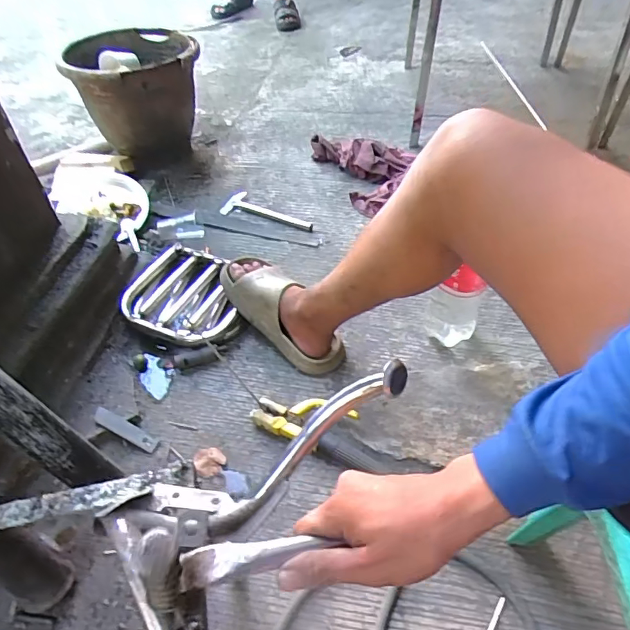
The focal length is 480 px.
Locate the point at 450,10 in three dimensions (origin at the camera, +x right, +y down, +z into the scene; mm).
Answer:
(604, -1359, 2164)

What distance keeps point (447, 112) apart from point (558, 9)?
0.683 meters

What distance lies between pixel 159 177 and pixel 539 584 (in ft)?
4.175

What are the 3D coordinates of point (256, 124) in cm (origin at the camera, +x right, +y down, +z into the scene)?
(-19.0, -62.1, 158.0)

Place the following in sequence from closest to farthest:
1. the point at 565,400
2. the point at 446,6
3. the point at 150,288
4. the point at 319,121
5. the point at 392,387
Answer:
the point at 565,400 → the point at 392,387 → the point at 150,288 → the point at 319,121 → the point at 446,6

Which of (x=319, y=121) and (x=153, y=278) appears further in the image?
(x=319, y=121)

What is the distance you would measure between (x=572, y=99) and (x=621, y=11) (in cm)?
93.7

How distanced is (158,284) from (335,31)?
5.711 ft

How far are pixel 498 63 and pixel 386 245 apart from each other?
157.3cm

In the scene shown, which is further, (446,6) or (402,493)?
(446,6)

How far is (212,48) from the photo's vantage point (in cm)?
203.9

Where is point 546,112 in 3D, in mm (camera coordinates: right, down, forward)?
(699, -613, 1466)

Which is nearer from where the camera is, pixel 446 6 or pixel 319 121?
pixel 319 121

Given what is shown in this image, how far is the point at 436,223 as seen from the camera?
0.517 meters

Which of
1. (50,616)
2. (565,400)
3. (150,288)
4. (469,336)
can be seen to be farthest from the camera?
(150,288)

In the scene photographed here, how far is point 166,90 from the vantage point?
3.993ft

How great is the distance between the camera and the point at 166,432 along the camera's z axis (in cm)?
81.5

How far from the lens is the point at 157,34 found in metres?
1.408

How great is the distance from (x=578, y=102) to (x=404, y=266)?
1.275 m

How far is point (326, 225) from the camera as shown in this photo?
3.859 feet

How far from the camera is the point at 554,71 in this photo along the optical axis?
1.717 metres

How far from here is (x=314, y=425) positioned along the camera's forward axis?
1.419 feet

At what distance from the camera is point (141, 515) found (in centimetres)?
40.9
